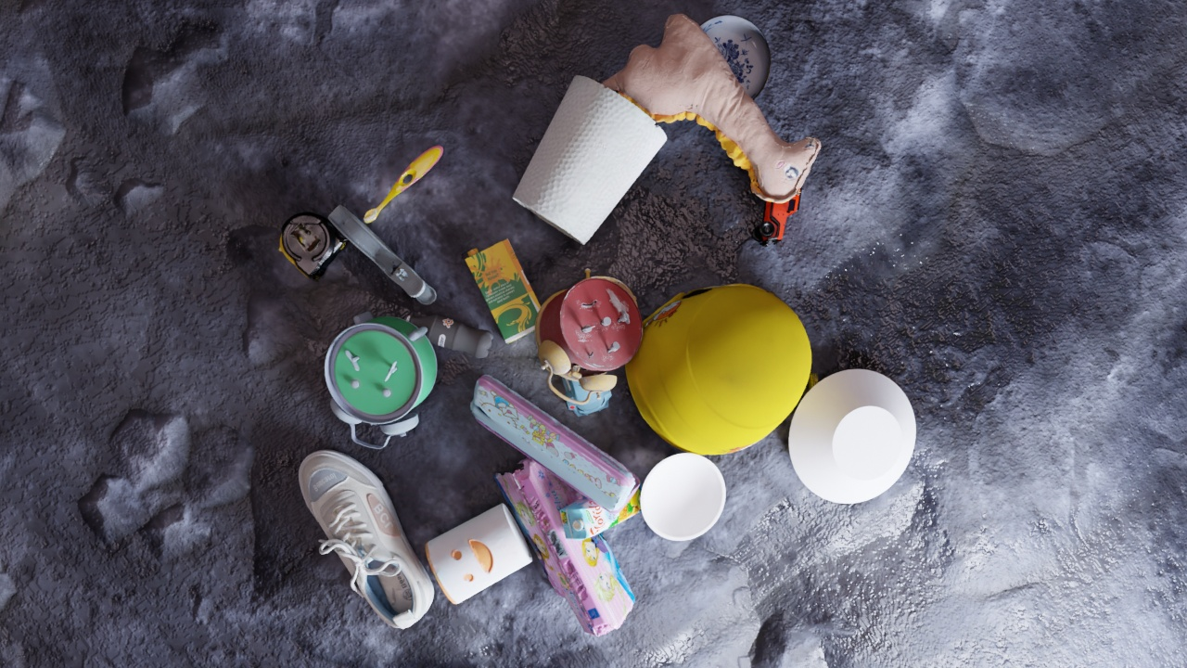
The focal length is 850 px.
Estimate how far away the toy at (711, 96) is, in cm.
103.8
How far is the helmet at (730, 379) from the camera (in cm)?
102.2
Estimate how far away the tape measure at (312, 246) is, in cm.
104.6
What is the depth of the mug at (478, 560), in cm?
103.2
